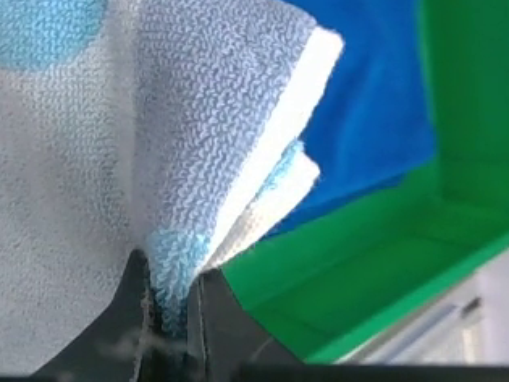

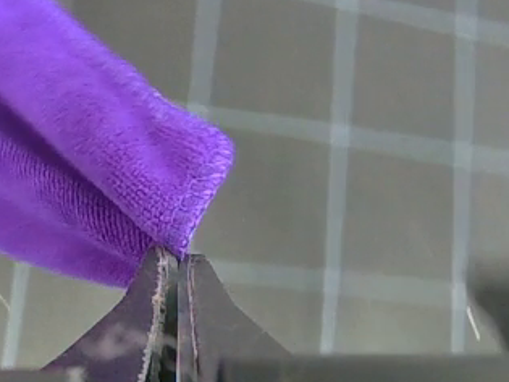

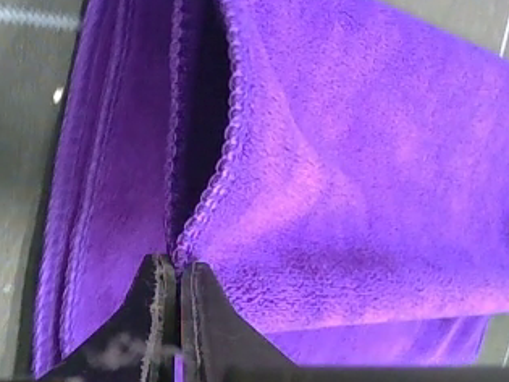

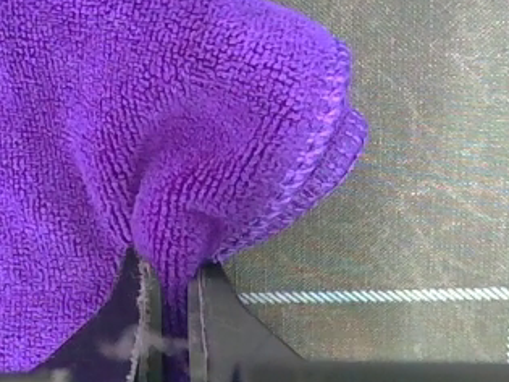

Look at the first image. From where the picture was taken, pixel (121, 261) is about 14.1 cm away.
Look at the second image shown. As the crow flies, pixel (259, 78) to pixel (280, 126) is 3.9 cm.
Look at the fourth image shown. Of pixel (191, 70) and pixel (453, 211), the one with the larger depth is pixel (453, 211).
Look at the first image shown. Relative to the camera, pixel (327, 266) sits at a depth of 38.9 cm.
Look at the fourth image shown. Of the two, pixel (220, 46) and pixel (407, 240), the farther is pixel (407, 240).
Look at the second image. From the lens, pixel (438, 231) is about 49.6 cm away.
